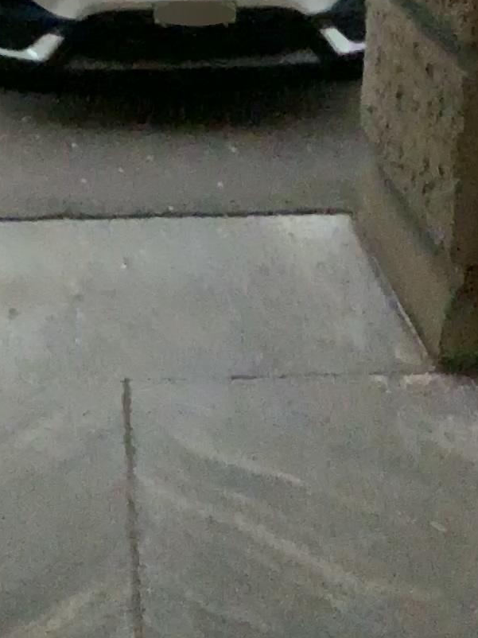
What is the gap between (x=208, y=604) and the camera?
2.26 m

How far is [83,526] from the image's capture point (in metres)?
2.45

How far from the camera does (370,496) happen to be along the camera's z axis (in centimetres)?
257

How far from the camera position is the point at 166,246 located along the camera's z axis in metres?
3.72

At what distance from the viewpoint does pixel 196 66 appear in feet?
16.0

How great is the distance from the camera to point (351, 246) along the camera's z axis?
3721mm

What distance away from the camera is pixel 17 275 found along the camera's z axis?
11.5 feet

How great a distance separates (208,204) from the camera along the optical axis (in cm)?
404

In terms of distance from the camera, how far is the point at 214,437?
2.75 meters

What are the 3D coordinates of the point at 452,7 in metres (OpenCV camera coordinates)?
(0.47, -0.69, 2.76)
